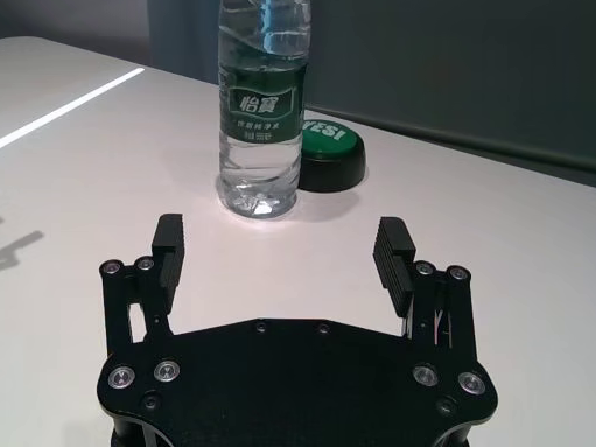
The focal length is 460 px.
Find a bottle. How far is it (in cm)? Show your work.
Location: (263, 74)
Edges: (218, 52), (308, 52)
Apparent size = 308 - 218 = 90 px
Actual size ≈ 6.1 cm
Depth = focal length × actual size / apparent size = 460 × 6.1 / 90 = 31.2 cm
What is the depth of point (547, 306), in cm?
29.6
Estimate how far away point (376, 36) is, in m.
0.946
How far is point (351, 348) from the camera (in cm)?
10.9
